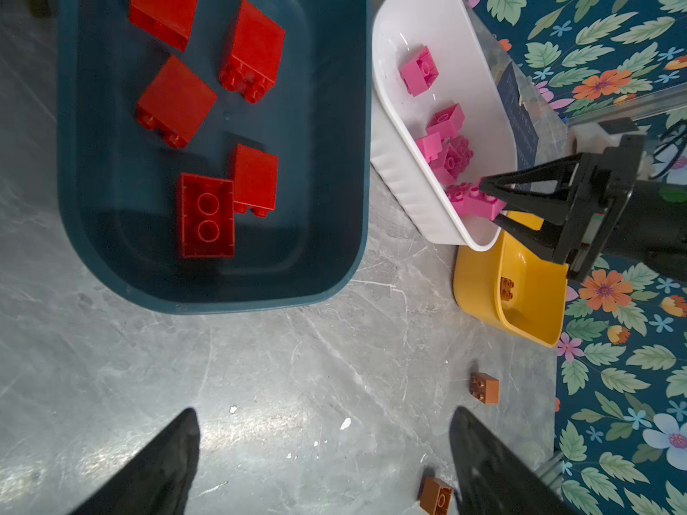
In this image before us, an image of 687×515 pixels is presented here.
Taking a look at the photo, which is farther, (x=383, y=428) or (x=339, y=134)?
(x=383, y=428)

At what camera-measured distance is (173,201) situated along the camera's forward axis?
184 mm

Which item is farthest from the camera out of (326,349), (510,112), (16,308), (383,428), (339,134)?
(510,112)

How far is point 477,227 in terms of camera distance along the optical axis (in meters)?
0.34

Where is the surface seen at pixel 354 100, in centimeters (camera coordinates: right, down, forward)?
(0.7, -10.7, 20.9)

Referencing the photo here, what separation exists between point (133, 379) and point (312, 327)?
0.434 ft

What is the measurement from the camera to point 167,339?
0.18m

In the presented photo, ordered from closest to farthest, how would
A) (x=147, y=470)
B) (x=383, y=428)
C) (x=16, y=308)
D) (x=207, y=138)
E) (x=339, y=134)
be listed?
(x=147, y=470) < (x=16, y=308) < (x=207, y=138) < (x=339, y=134) < (x=383, y=428)

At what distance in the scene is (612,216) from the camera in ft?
0.70

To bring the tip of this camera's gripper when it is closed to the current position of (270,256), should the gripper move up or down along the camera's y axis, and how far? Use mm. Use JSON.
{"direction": "up", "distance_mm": 51}

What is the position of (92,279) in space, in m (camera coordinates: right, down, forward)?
(-0.146, 0.012, 0.162)

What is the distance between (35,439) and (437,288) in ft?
1.21

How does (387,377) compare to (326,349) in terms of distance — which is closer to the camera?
(326,349)

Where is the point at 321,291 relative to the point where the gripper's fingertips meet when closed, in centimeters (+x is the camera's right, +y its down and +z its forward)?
(-1.1, -3.1, 8.8)

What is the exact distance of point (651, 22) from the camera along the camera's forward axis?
0.47m

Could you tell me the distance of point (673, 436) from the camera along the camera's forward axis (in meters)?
0.56

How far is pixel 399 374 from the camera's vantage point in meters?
0.33

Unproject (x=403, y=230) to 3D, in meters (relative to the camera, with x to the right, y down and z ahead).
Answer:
(0.068, -0.028, 0.332)

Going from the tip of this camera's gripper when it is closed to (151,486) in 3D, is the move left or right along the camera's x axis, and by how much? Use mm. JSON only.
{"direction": "left", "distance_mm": 44}

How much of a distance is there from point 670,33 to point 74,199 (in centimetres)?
79.5

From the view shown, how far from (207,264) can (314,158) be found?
0.12 metres

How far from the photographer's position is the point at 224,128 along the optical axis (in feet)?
0.67

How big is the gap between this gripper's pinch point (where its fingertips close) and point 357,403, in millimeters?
212

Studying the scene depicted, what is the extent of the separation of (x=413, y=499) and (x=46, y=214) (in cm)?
42.5

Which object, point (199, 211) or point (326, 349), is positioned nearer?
point (199, 211)

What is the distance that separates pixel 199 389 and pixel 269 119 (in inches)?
7.71

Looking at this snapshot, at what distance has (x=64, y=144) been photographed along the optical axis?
106mm
